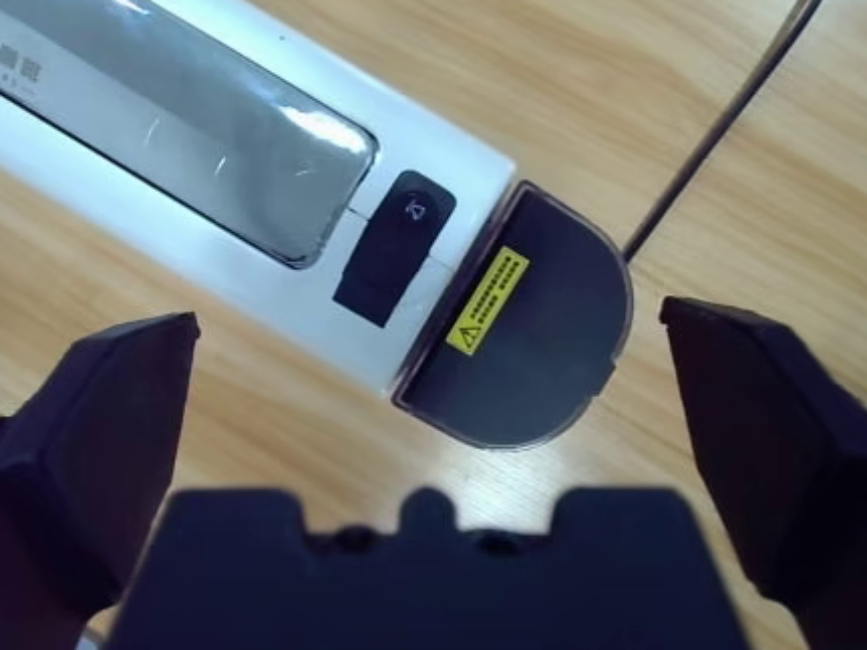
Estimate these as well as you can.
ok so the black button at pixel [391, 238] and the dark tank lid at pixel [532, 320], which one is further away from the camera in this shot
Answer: The dark tank lid is the more distant one.
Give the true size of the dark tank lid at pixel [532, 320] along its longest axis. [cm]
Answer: Somewhere around 10.0 cm.
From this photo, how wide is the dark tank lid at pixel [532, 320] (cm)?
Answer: 6.7 cm, roughly.
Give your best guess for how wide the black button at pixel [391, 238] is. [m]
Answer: Maybe 0.020 m.
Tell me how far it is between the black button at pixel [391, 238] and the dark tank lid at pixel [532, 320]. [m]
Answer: Around 0.079 m.
